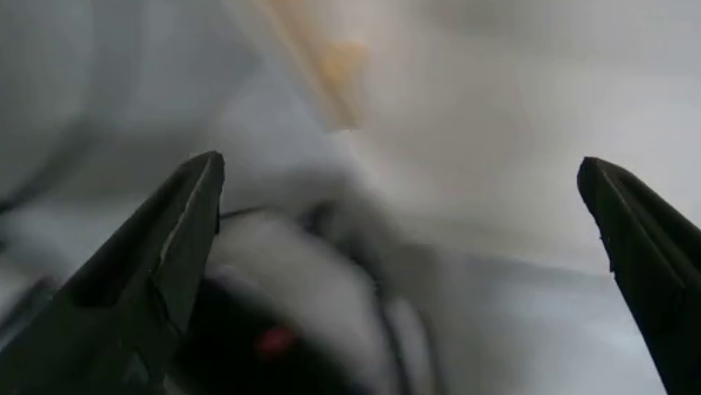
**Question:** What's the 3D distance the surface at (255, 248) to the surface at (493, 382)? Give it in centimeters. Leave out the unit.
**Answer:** 40.9

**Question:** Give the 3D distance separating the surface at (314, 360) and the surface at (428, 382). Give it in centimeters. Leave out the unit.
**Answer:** 17.7

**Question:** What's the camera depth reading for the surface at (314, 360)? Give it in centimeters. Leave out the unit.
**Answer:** 67.8

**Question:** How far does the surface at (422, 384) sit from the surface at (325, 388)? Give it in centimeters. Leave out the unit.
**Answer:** 14.8

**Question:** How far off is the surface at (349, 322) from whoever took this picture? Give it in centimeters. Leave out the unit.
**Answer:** 68.2

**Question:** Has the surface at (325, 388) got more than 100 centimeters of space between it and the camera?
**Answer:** no

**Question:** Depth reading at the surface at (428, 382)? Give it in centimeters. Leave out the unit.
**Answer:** 70.4

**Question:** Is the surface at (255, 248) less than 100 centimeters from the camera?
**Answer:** yes

